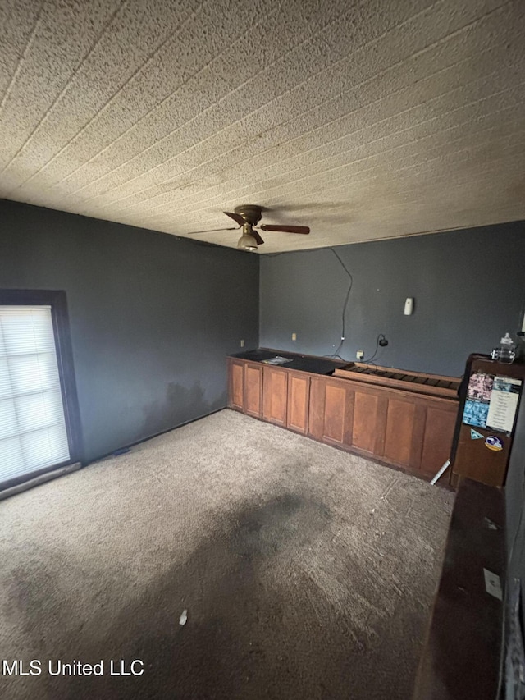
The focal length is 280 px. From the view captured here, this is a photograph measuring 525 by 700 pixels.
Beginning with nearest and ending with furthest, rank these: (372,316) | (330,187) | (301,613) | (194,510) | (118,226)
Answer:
(301,613) → (330,187) → (194,510) → (118,226) → (372,316)

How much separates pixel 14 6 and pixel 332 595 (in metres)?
2.83

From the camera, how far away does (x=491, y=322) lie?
2.93m

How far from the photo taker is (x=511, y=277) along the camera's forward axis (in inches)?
110

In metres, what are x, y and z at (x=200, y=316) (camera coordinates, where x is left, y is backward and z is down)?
(0.89, -3.99, -0.48)

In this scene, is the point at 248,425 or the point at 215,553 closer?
the point at 215,553

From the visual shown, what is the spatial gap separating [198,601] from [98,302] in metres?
2.74

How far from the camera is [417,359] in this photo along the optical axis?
3451 mm

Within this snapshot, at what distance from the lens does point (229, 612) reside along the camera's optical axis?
1.60m

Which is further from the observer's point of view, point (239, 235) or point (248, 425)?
point (248, 425)

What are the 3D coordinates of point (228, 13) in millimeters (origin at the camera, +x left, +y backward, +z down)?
(93, -757, -921)

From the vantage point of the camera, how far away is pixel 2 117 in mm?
1214

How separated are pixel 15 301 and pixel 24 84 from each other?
1988mm

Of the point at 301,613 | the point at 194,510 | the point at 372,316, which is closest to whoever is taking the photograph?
the point at 301,613

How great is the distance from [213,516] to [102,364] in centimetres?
196

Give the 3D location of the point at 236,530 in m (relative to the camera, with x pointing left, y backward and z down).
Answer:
(0.20, -2.18, 1.42)

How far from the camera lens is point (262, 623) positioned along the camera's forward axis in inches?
60.9

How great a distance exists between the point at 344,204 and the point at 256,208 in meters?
0.74

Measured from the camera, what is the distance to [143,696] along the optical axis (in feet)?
4.10

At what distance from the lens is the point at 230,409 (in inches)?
180

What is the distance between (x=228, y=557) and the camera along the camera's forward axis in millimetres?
1940

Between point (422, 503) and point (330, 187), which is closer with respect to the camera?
point (330, 187)

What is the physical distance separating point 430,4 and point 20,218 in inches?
119
